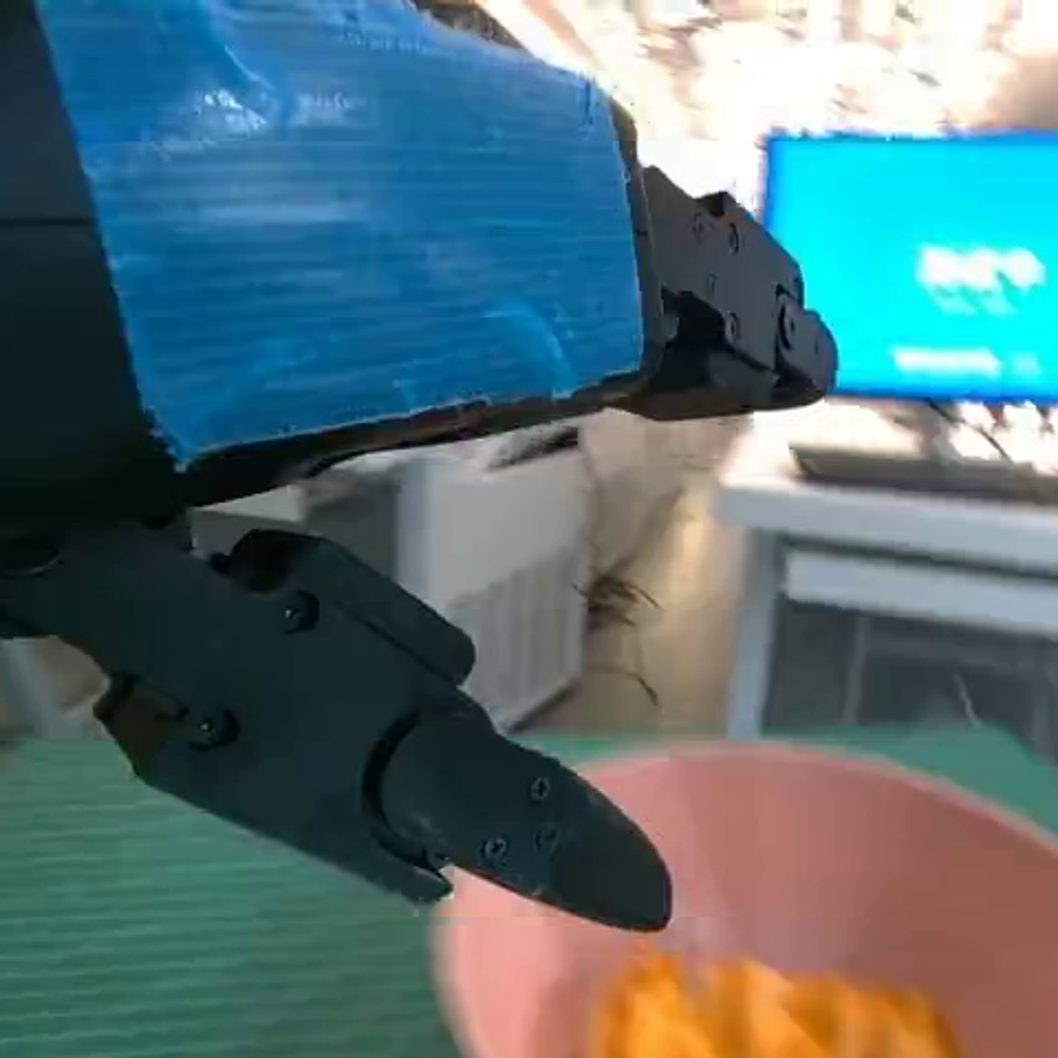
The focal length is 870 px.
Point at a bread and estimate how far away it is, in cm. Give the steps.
Position in the image: (768, 1019)
Edge pixels: (598, 1005), (933, 1005)
Size in the image = 933 - 598 = 335 px
True size ≈ 9.7 cm
Depth = focal length * true size / size in the image = 870 * 9.7 / 335 = 25.2 cm
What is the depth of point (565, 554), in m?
1.916
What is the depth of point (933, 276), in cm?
115.2
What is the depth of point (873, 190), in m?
1.139
